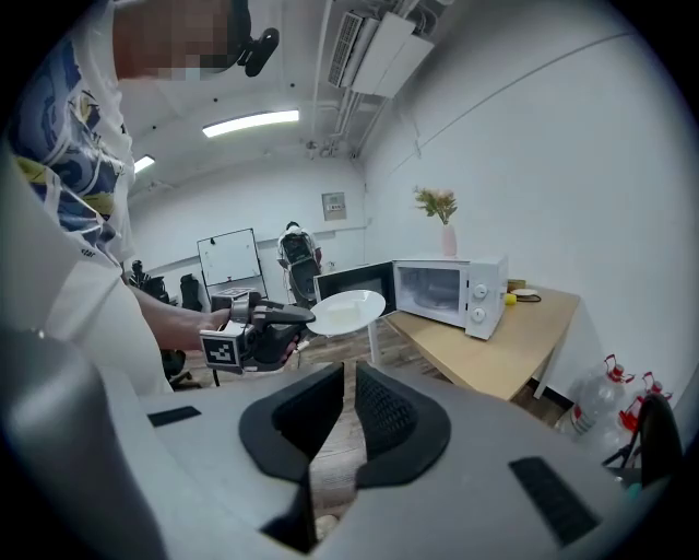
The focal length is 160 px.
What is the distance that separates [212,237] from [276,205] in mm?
1331

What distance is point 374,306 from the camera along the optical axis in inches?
11.37

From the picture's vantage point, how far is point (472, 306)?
43.4 centimetres

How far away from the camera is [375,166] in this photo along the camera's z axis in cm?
252.9

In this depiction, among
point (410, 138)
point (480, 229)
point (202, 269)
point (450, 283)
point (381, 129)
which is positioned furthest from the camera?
point (202, 269)

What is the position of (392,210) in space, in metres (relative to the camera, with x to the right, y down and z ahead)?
(0.628, -1.042, 2.305)

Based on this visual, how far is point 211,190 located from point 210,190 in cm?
2.3

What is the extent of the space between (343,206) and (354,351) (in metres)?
2.67

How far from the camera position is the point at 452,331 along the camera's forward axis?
0.52m

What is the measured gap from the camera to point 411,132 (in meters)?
1.51

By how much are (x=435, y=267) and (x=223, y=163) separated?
3.79 m

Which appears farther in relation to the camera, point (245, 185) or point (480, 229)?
point (245, 185)

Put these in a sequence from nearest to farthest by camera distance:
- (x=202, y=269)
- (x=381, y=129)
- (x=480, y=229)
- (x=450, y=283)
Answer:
(x=450, y=283)
(x=480, y=229)
(x=381, y=129)
(x=202, y=269)

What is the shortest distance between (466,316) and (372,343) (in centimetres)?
83.0

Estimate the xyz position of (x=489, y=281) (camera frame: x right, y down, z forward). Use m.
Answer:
(0.390, 0.003, 0.381)

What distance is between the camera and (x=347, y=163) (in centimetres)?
296.8

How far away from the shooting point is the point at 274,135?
2.03 meters

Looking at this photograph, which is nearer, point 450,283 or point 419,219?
point 450,283

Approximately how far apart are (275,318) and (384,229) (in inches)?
103.82

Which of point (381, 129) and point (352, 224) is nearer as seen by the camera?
point (381, 129)

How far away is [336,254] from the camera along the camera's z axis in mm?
3239

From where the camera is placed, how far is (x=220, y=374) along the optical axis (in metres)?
1.36

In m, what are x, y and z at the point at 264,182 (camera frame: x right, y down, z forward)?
(-1.586, -1.828, 2.596)
